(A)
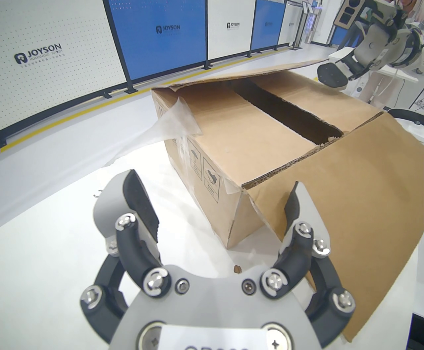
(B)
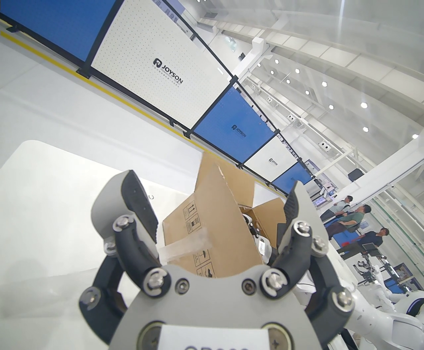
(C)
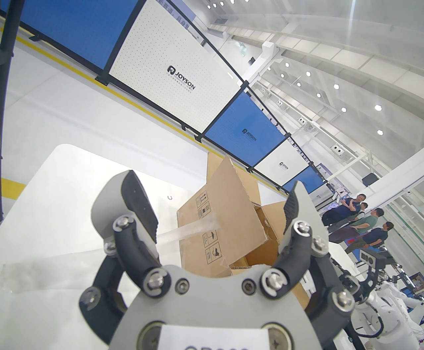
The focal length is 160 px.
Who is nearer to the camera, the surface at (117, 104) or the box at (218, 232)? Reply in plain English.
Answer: The box at (218, 232) is in front.
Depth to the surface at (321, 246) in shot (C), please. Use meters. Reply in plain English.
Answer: Its depth is about 0.078 m.
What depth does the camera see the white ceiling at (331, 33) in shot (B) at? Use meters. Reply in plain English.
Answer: Depth: 6.351 m.
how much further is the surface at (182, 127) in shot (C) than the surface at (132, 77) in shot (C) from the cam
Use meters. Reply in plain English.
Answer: 0.656 m farther.
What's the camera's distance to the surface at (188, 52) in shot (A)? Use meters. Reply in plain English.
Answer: It's 2.393 m away.
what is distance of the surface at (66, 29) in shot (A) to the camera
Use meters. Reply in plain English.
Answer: 1.296 m or so.
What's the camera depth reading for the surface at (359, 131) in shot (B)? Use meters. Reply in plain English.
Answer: I'd say 7.659 m.
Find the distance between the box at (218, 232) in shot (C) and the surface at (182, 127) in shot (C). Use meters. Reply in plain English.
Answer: roughly 2.375 m
